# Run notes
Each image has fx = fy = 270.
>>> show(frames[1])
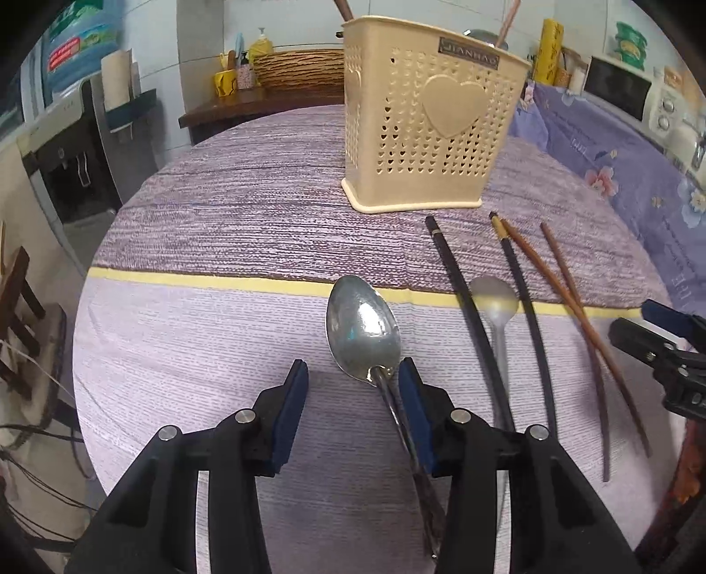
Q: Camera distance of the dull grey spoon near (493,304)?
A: approx. 0.160 m
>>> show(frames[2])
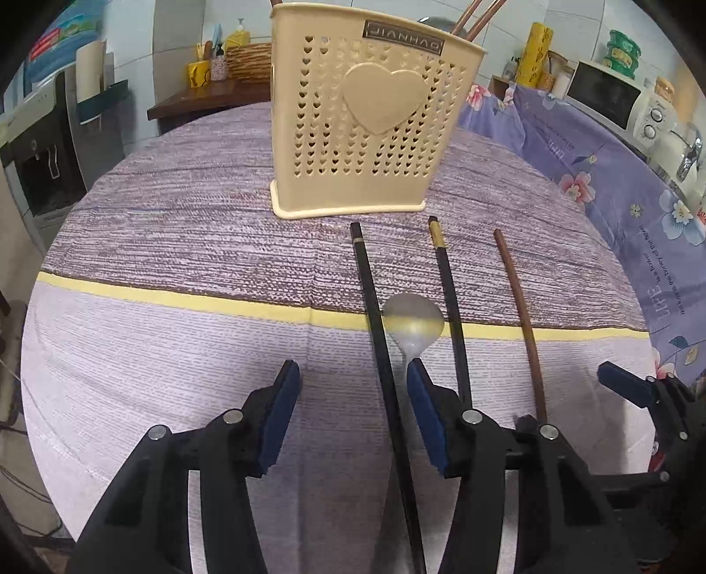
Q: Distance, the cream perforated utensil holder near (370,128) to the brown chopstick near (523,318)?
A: approx. 0.170 m
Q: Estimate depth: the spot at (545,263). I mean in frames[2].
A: approx. 0.220 m
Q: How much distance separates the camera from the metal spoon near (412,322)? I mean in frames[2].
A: approx. 0.151 m
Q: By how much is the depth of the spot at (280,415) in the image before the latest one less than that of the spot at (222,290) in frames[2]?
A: 0.071 m
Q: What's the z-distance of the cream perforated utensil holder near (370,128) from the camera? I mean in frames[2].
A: approx. 0.153 m
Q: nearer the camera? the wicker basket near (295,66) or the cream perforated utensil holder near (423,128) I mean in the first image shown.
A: the cream perforated utensil holder
